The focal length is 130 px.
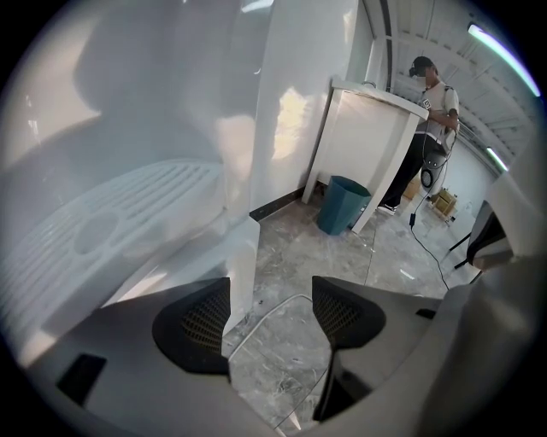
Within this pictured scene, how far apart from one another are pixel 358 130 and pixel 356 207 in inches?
17.25

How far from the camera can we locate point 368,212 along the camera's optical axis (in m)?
0.684

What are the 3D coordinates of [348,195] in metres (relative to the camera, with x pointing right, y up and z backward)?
(0.343, 0.098, -0.537)

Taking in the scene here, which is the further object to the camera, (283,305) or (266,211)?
(266,211)

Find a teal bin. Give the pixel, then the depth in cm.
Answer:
[342, 202], 57.7 cm

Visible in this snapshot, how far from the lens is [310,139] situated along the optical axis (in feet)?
2.167

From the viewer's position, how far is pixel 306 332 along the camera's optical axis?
0.333 meters

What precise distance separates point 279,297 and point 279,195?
524 millimetres

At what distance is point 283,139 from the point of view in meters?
0.505

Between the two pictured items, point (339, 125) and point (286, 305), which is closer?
point (286, 305)

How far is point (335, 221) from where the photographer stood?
0.657 m

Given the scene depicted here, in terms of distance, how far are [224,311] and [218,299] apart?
1.6 cm

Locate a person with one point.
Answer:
[432, 112]

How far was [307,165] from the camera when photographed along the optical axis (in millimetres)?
796

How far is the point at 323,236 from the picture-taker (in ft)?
2.302

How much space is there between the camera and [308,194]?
0.906 m

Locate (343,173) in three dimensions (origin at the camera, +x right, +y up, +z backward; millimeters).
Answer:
(430, 264, -715)

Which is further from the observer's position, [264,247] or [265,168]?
[264,247]

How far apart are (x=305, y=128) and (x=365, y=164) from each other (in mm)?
392
